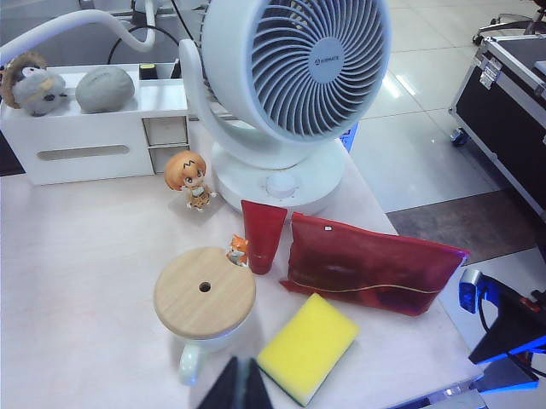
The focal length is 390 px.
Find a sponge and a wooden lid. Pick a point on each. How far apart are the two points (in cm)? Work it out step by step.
Sponge: pixel (299, 358), depth: about 41.6 cm
Wooden lid: pixel (203, 294), depth: about 39.9 cm
Offset in the image plane: about 12.3 cm
Depth offset = 41.6 - 39.9 = 1.7 cm
Total distance = sqrt(offset in the image plane^2 + depth offset^2) = sqrt(12.3^2 + 1.7^2) = 12.4 cm
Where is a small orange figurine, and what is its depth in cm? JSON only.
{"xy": [186, 166], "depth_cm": 50.1}
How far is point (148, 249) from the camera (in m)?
0.525
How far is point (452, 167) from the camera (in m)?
1.859
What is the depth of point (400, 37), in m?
2.708
